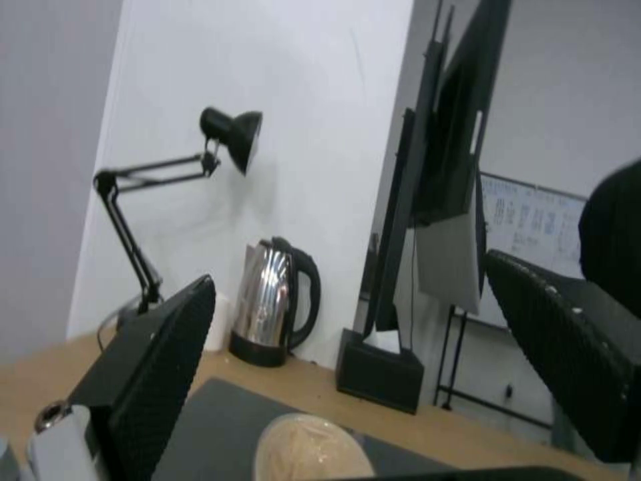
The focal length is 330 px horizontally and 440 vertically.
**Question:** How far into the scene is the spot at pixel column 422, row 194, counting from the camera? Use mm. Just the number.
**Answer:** 1035

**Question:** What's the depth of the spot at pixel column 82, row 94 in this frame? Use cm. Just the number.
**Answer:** 88.5

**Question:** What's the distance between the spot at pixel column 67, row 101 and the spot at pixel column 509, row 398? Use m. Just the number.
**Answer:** 3.193

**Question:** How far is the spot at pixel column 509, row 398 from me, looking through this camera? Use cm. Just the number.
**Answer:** 270.2

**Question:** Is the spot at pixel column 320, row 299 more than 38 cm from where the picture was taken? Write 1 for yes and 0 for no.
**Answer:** 1

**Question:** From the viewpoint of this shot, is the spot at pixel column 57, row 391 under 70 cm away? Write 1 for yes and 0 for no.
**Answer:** 1

